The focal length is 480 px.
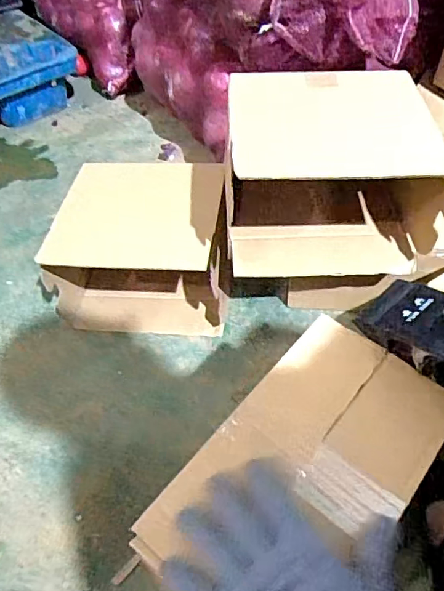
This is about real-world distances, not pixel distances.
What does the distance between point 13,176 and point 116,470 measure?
2.683 ft

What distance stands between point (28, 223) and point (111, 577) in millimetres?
733

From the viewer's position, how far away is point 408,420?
39.1cm

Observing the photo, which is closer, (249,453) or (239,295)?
(249,453)

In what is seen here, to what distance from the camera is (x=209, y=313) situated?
2.663 feet

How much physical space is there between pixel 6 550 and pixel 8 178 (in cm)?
86.0

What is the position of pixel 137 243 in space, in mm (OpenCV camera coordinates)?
(-124, -77, 712)

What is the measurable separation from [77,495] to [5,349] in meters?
0.297

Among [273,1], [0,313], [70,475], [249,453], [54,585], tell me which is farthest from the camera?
[0,313]

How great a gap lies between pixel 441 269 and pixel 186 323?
40.4 cm

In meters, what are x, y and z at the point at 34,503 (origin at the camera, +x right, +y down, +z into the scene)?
(-0.247, 0.275, 0.629)

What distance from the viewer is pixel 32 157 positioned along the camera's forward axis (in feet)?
4.032

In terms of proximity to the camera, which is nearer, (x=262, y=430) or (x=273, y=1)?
(x=262, y=430)

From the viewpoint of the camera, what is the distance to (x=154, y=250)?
0.703 metres

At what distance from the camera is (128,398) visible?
2.338 ft

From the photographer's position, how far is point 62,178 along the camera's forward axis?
44.88 inches

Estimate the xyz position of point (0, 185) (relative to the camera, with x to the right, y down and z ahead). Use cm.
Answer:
(-52.5, -26.1, 115.4)

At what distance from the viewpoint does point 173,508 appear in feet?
1.149

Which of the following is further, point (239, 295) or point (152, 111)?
point (152, 111)

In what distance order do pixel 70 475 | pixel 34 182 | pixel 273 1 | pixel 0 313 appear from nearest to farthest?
pixel 70 475, pixel 273 1, pixel 0 313, pixel 34 182

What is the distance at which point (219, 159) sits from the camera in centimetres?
96.3

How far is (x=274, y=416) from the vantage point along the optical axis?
39.3cm

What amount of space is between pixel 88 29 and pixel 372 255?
119.0 centimetres
